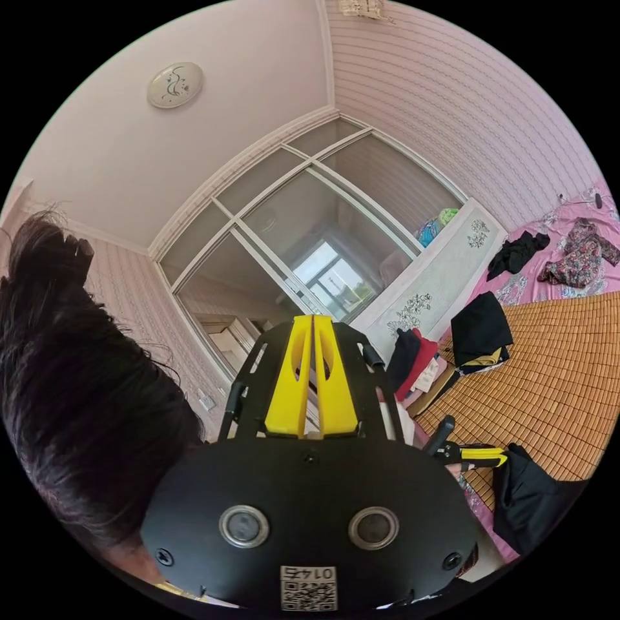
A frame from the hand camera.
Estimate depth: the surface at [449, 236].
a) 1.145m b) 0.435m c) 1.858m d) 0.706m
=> a
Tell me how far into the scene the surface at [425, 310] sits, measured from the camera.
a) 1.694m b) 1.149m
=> b
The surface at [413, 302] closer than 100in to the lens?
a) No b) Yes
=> b
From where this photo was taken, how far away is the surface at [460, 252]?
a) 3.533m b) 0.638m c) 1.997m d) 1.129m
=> d
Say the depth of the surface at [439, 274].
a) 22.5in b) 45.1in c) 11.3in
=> b
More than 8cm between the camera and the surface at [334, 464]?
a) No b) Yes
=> a
